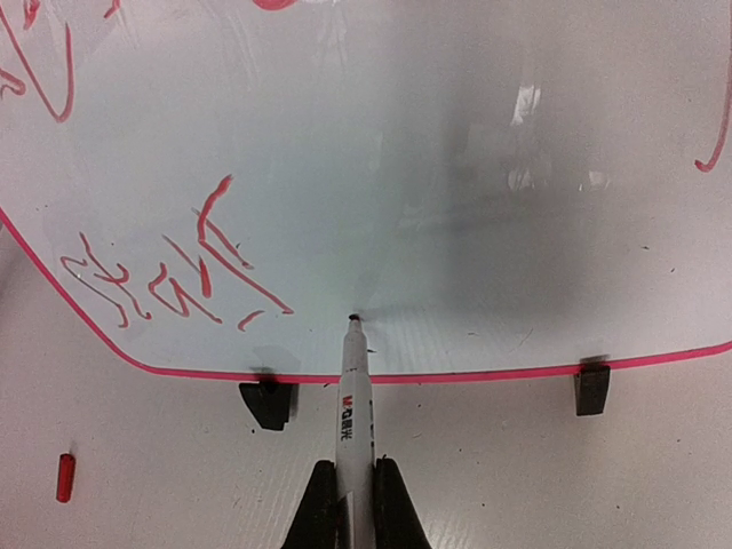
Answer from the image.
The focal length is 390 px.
[request] How far is point (470, 164) away from point (180, 161), in metres?
[reply] 0.083
[request] What's farther from the viewpoint: point (639, 174) or point (148, 264)?
[reply] point (148, 264)
[request] Can you tell how far point (470, 164) is from the camera, in metres?
[reply] 0.094
[request] What's the z-distance of point (351, 297) from the camera, in metres?
[reply] 0.138
[request] How far off is point (351, 297) from point (623, 472), in metres?
[reply] 0.158
